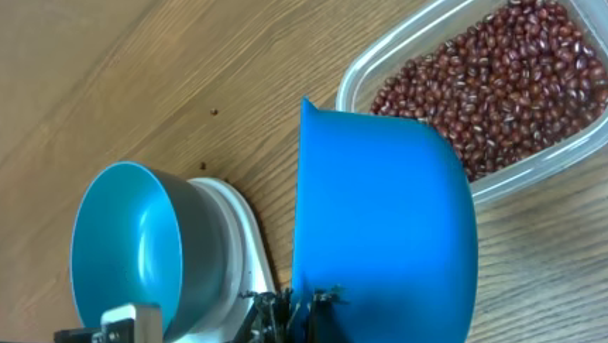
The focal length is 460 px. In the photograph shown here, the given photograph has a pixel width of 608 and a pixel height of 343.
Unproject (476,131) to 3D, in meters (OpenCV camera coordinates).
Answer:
(0.102, -0.024, 0.270)

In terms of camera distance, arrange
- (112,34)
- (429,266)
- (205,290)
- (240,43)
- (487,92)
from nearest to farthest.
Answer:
(429,266) < (487,92) < (205,290) < (240,43) < (112,34)

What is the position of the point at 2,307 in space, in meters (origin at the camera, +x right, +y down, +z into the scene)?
(-0.495, 0.222, 0.758)

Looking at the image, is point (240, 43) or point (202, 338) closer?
point (202, 338)

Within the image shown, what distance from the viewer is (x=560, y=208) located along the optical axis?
0.938ft

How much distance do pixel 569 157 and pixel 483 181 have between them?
0.045 m

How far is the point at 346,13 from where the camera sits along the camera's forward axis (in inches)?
15.45

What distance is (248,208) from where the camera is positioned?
0.427 metres

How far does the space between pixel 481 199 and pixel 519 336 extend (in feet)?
0.349

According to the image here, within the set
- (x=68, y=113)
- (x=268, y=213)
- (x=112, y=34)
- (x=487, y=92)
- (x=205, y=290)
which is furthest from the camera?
(x=68, y=113)

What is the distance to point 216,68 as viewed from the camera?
0.487m

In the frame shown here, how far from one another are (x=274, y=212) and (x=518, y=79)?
0.240 metres

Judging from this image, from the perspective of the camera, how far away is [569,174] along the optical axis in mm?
283

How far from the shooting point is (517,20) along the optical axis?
266 millimetres

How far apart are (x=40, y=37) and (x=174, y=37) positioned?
183 millimetres

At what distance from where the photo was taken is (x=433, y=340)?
106mm

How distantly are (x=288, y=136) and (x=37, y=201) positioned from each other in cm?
50.3

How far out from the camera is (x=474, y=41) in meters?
0.281

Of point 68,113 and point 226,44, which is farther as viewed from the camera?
point 68,113

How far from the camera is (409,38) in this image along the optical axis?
0.935ft

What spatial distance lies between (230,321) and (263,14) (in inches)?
11.56

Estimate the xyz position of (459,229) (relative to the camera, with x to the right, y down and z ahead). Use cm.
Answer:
(3.6, 1.3, 10.7)

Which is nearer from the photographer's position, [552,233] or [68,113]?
[552,233]
